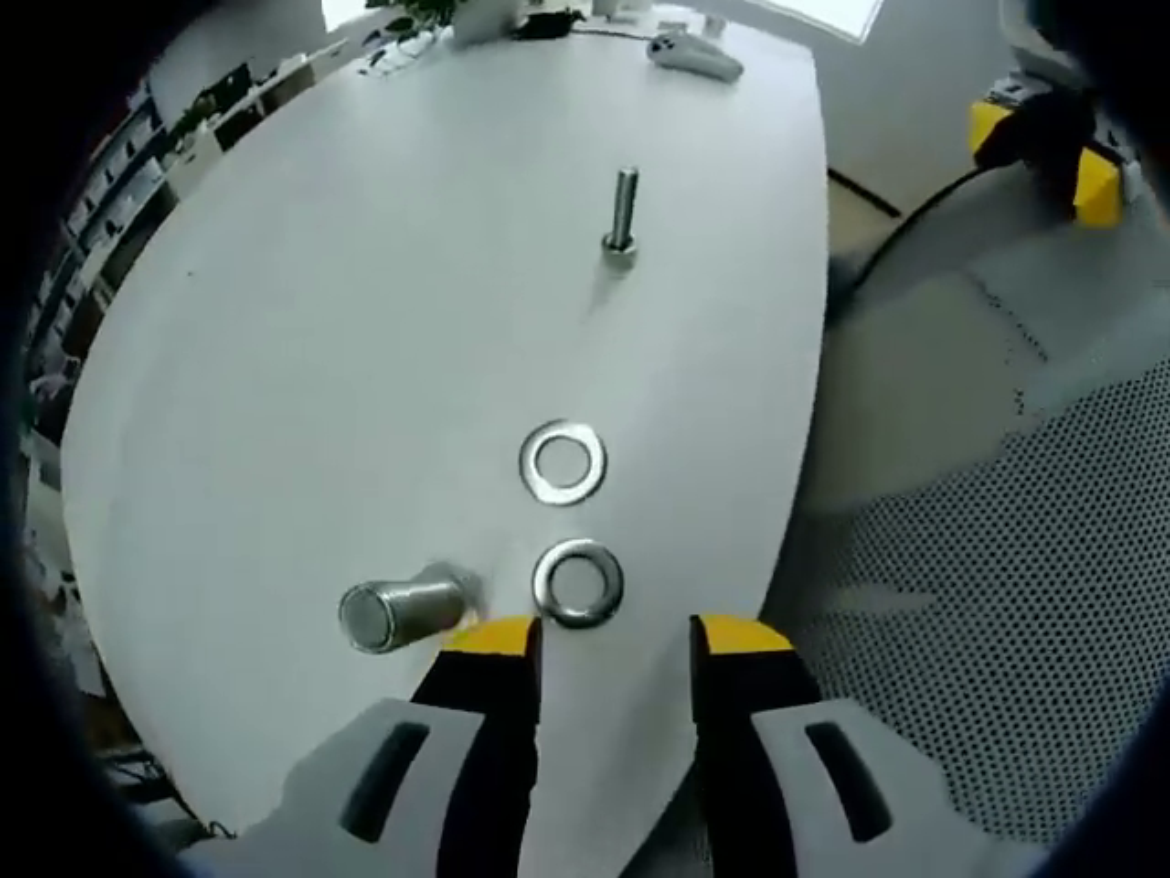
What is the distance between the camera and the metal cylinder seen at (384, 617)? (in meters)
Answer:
0.080m.
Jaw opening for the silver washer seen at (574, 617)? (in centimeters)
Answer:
3.7cm.
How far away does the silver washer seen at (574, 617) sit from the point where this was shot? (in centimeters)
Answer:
14.7cm.
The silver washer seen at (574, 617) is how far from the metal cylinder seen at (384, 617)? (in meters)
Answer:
0.084m.
